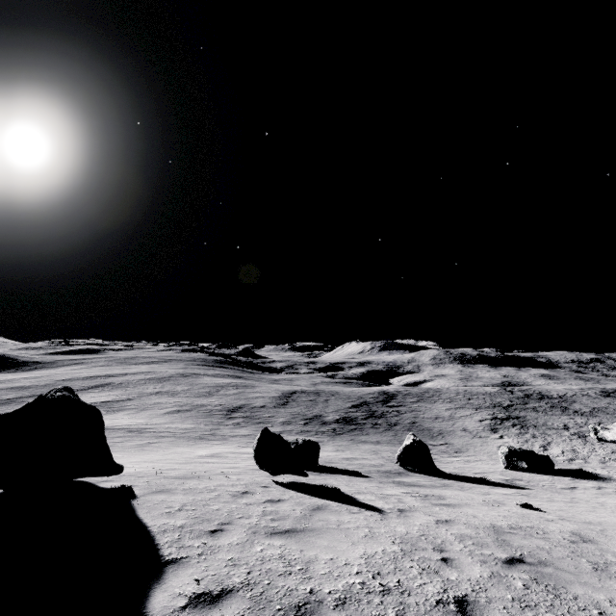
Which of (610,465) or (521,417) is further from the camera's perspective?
(521,417)

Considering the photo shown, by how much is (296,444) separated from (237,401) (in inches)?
1390

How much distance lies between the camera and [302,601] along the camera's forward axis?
3.91 meters

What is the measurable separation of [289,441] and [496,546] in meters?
12.5

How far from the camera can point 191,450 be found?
20.3 metres

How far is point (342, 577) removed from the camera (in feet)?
14.8

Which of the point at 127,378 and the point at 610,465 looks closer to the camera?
the point at 610,465

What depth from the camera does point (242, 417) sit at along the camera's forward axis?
39812 mm

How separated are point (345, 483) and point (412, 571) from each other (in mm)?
7654

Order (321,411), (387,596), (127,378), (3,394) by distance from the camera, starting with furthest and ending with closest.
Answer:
1. (127,378)
2. (3,394)
3. (321,411)
4. (387,596)

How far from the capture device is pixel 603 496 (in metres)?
14.7

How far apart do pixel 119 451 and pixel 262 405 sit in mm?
29875

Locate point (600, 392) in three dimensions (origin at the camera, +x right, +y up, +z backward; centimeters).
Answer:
(6556, -1890, -6912)

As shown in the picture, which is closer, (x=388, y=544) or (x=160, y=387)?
(x=388, y=544)

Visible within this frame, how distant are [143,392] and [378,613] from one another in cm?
6568

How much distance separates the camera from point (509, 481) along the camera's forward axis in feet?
56.6

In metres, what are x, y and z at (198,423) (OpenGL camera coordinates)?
(-12.15, -12.90, -34.25)

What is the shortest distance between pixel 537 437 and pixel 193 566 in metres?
43.9

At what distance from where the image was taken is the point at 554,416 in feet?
153

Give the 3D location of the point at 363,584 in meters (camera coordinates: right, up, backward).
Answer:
(0.78, -3.90, -4.34)

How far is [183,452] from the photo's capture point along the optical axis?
19.4 m

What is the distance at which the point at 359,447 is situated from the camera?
99.3ft

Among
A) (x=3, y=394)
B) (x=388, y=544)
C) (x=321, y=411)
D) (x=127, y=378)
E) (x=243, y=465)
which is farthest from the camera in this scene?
(x=127, y=378)
